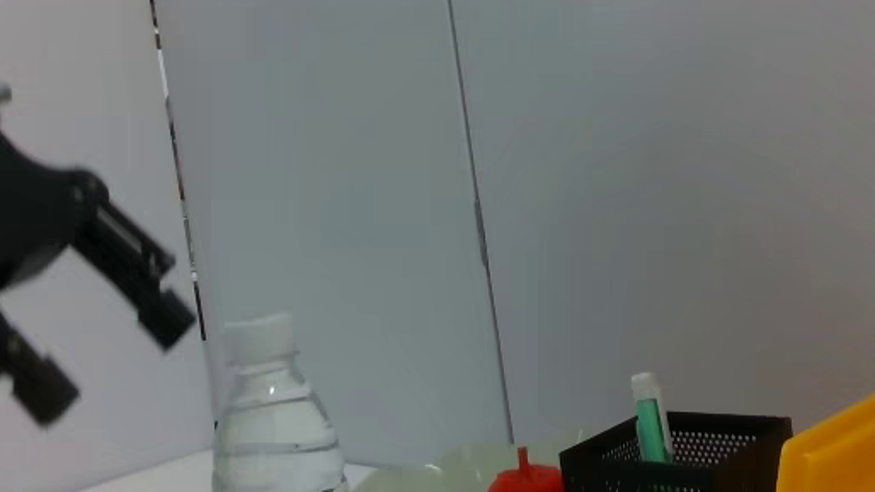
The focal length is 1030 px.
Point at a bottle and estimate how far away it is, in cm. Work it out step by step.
Position in the image: (281, 486)
Endpoints: (214, 472), (341, 457)
Apparent size = √((341 - 214)² + (472 - 457)²) = 128 px
Real size ≈ 5.7 cm
Depth = focal length × real size / apparent size = 1030 × 5.7 / 128 = 45.9 cm
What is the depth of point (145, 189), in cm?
101.3
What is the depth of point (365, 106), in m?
0.829
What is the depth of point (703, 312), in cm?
63.1
